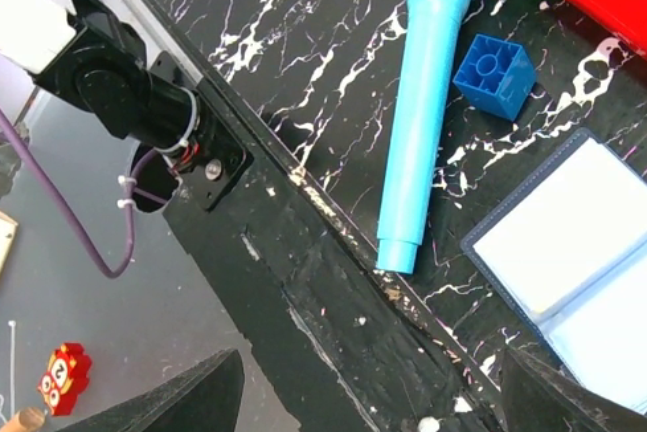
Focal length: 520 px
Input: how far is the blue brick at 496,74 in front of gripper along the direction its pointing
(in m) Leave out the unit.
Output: 0.219
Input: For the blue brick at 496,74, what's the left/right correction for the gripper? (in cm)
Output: right: 7.4
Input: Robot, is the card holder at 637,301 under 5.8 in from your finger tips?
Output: No.
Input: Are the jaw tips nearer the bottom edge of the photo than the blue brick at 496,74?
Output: Yes.
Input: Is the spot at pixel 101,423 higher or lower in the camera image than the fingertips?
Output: Lower.
